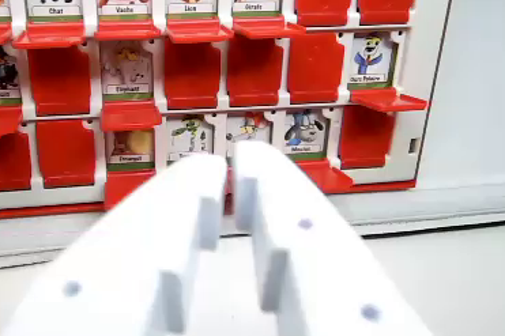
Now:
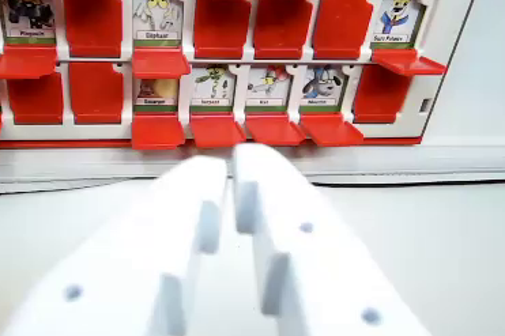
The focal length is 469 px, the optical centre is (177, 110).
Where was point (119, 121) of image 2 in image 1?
[92, 182]
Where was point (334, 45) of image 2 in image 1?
[310, 88]
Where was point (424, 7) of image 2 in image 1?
[396, 45]
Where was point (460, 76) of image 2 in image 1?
[444, 118]
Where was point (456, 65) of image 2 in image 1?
[438, 105]
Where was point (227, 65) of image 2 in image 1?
[203, 116]
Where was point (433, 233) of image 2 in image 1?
[442, 286]
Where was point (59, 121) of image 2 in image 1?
[27, 186]
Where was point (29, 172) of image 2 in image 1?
out of view
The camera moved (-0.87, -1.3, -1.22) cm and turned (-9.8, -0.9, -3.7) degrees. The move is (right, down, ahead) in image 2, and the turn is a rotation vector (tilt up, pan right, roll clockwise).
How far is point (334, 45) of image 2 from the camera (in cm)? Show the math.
Match in image 1: (310, 88)
Lens distortion: small
Without the rotation = (310, 88) rotated by (9.8, 0.9, 3.7) degrees = (325, 15)
Shift in y = 15 - 45 = -30 px
Pixels from centre = 15 - 110 = -95 px
Depth = (focal length * move down - pixels from centre * move ahead) / shift = (469 * (-1.3) - (-95) * (-1.22)) / (-30) = (-609.7 - 115.9) / (-30) = -725.6 / (-30) = 24.2 cm
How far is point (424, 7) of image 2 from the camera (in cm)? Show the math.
Match in image 1: (396, 45)
Lens distortion: small
Without the rotation = (396, 45) rotated by (9.8, 0.9, 3.7) degrees = (420, -25)
Shift in y = -25 - 7 = -32 px
Pixels from centre = -25 - 110 = -135 px
Depth = (focal length * move down - pixels from centre * move ahead) / shift = (469 * (-1.3) - (-135) * (-1.22)) / (-32) = (-609.7 - 164.7) / (-32) = -774.4 / (-32) = 24.2 cm
